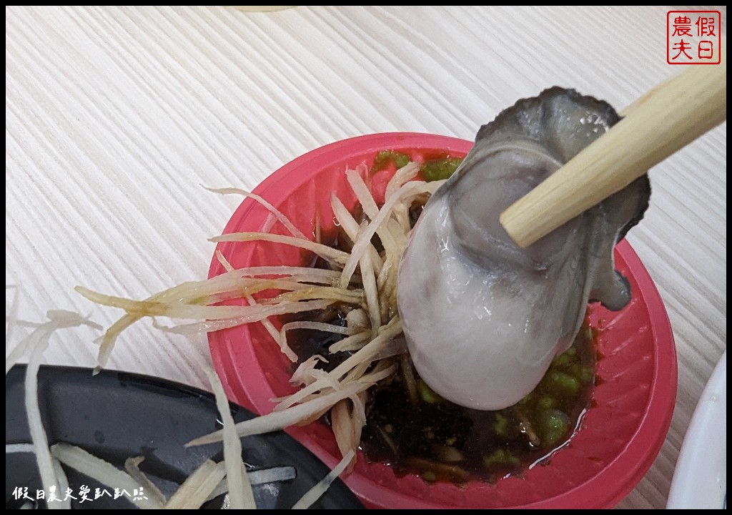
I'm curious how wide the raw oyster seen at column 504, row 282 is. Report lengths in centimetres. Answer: About 4.2 centimetres, judging by the image.
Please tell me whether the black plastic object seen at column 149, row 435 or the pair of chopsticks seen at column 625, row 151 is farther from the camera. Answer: The black plastic object is further.
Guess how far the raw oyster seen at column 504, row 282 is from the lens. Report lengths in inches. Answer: Roughly 4.8 inches from the viewpoint.
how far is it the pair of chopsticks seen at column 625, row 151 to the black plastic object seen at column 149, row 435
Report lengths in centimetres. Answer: 9.4 centimetres or so.
